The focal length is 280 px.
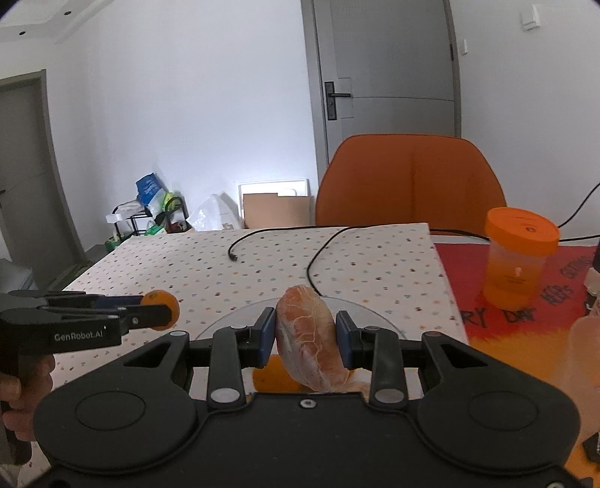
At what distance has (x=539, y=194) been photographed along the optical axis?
0.713 m

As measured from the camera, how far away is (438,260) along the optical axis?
1.286 ft

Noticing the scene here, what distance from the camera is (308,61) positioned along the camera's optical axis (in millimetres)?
1353

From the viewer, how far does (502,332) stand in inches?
10.02

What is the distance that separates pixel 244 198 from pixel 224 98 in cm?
67.7

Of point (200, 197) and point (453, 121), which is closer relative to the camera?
point (453, 121)

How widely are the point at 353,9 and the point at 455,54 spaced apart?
640mm

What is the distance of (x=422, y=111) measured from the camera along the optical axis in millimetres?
1385

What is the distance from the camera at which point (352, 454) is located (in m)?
0.040

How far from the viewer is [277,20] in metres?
1.258

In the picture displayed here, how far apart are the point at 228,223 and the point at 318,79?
3.339 ft

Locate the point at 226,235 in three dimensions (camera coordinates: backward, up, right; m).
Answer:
(-0.552, 0.025, -0.165)

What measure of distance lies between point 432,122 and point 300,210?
0.970 metres

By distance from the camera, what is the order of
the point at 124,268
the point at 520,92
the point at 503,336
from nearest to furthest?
the point at 503,336
the point at 124,268
the point at 520,92

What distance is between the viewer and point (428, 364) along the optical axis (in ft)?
0.246

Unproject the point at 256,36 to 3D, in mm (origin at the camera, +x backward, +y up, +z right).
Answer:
(-1324, 1280, -313)

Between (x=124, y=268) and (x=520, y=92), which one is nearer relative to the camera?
(x=124, y=268)

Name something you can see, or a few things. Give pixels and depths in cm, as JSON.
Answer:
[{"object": "peeled citrus segment", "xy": [309, 342], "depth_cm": 11.1}]
